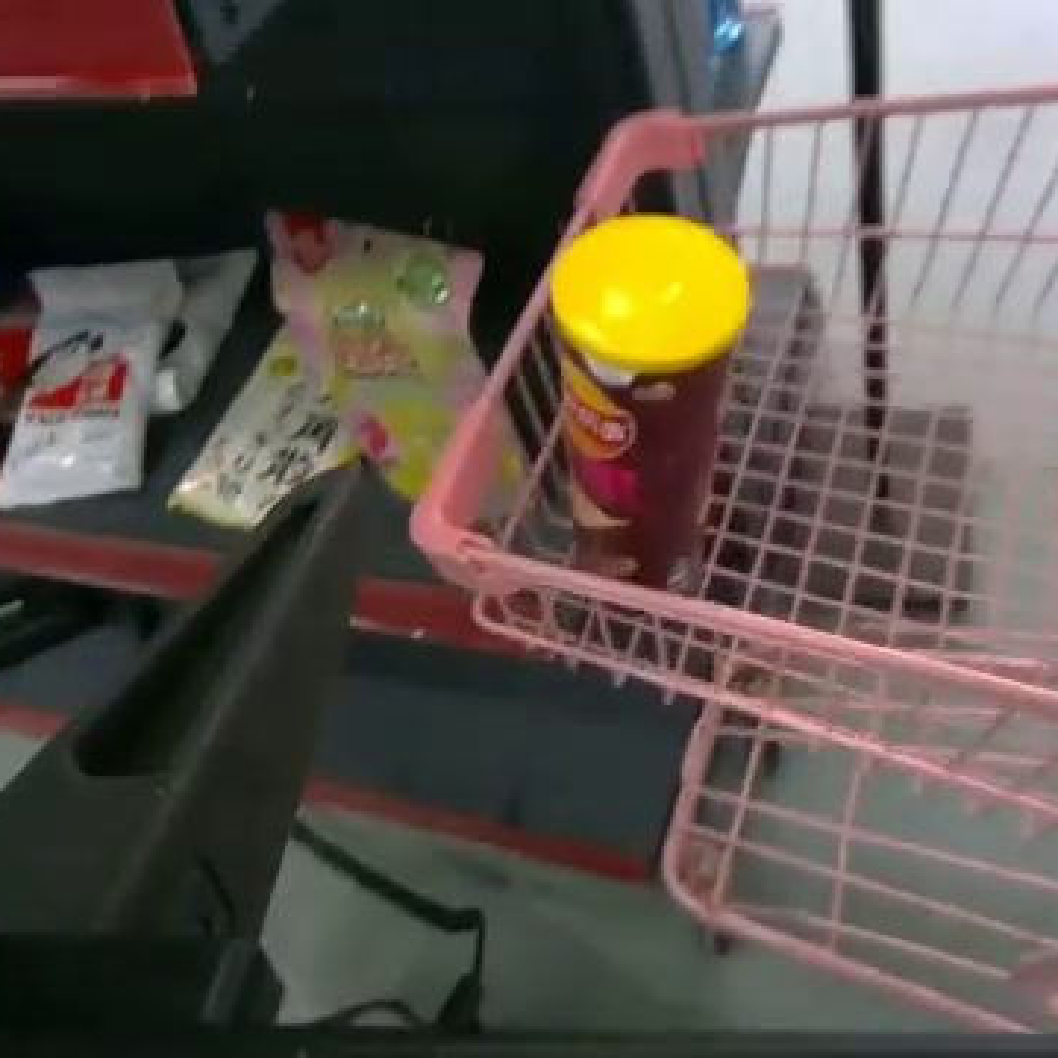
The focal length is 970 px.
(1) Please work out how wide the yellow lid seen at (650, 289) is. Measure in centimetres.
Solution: 6.7 cm
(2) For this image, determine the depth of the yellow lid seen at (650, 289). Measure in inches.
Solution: 12.8 in
